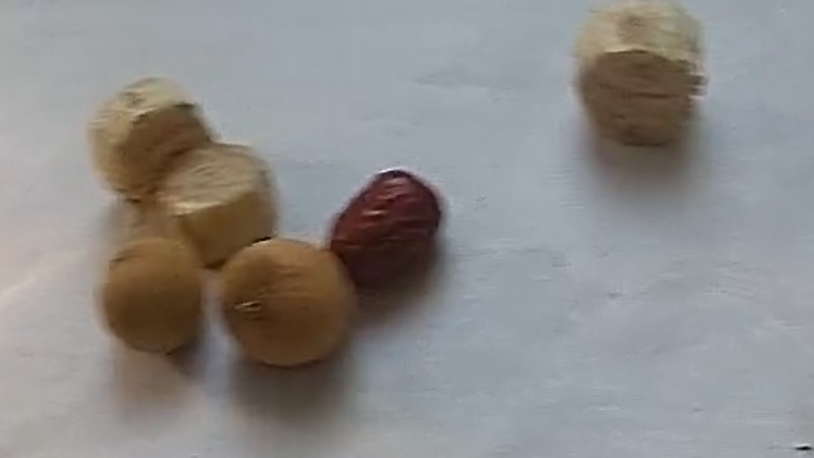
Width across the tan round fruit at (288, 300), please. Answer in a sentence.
Edge to edge, the tan round fruit at (288, 300) spans 3 centimetres.

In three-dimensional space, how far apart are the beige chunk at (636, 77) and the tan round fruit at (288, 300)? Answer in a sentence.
The real-world distance between the beige chunk at (636, 77) and the tan round fruit at (288, 300) is approximately 9 centimetres.

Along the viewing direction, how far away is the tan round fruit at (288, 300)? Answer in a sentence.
Along the camera's viewing axis, the tan round fruit at (288, 300) is 18 centimetres out.

